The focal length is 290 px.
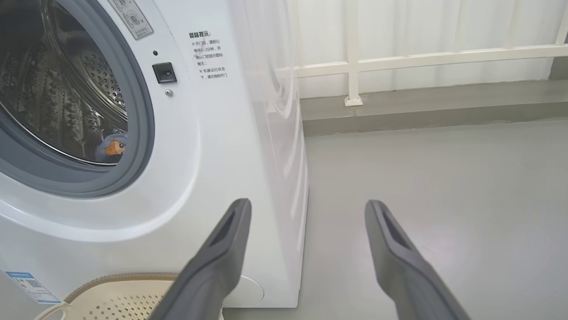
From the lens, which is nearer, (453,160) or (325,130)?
(453,160)

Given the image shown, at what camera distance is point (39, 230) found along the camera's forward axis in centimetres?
49.2

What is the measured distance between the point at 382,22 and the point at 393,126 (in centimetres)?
40.6

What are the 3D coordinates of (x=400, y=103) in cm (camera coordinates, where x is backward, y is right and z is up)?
(-120.4, 48.3, 23.7)

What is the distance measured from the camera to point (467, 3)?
1073mm

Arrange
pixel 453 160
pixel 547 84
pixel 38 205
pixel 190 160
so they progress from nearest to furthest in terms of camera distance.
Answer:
pixel 190 160 < pixel 38 205 < pixel 453 160 < pixel 547 84

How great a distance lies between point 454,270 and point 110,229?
67.0 cm

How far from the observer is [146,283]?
51.5 centimetres

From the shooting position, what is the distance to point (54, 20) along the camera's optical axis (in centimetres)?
69.2

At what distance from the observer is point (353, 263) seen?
0.63m

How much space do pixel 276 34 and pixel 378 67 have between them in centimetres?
82.9

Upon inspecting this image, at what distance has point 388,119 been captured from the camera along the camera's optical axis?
1.14 m

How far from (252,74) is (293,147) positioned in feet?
0.95

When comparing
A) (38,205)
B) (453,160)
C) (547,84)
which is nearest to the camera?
(38,205)

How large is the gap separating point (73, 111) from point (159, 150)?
0.47m

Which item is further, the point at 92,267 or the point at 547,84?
the point at 547,84

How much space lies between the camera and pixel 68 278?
0.56 metres

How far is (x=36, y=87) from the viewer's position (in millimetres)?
653

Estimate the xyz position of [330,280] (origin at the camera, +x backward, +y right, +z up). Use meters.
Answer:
(-0.599, 0.098, -0.261)

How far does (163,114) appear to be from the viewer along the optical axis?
373 mm

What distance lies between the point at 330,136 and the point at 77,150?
0.83m

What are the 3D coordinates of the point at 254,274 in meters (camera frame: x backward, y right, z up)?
(-0.488, -0.054, -0.199)

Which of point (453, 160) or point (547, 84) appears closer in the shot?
point (453, 160)
